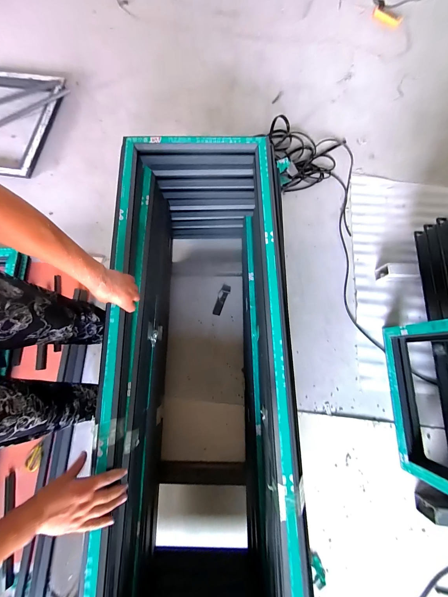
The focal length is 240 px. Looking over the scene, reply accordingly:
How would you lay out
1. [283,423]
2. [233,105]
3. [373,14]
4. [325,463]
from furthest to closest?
[373,14]
[233,105]
[325,463]
[283,423]

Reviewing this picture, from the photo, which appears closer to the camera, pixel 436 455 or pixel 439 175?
pixel 436 455

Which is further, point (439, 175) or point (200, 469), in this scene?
point (439, 175)

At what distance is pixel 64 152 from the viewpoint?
1465 mm

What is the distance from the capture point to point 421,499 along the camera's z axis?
96.0cm

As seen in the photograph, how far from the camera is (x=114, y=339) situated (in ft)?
1.84

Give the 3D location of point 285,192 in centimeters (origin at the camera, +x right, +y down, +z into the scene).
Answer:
(34.5, -60.0, 134.2)

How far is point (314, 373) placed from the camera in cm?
112.4

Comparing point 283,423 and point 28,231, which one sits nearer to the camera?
point 28,231

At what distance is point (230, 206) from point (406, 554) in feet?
5.13

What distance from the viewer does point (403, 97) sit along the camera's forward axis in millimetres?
1471

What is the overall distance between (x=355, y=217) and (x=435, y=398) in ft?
3.12

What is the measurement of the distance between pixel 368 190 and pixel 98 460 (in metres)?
1.66

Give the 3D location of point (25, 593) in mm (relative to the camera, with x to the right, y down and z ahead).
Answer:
(-769, 1146, 904)

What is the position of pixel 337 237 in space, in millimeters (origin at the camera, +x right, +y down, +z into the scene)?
(610, -324, 1274)

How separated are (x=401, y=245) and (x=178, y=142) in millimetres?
1207

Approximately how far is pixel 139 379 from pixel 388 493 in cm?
118.3

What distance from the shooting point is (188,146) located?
705mm

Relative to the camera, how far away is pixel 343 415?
1076 millimetres

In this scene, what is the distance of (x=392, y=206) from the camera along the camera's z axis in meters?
1.31

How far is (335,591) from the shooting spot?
0.94 metres

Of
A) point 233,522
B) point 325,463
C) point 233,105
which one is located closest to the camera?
point 233,522

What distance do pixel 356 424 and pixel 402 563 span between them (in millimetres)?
523
